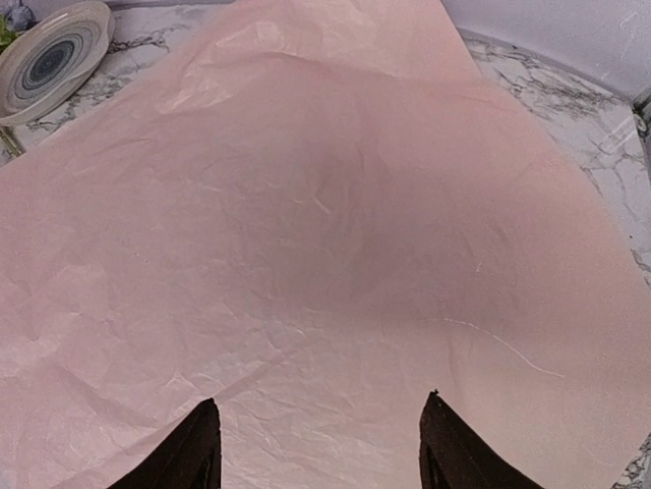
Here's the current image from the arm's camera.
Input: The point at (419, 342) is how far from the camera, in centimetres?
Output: 20.9 centimetres
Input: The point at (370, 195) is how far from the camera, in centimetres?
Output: 24.0 centimetres
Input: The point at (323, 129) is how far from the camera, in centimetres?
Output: 25.7 centimetres
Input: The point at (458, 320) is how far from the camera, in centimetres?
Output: 21.3 centimetres
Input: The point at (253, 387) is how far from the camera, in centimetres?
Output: 20.2 centimetres
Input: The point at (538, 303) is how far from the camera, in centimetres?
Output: 21.5 centimetres
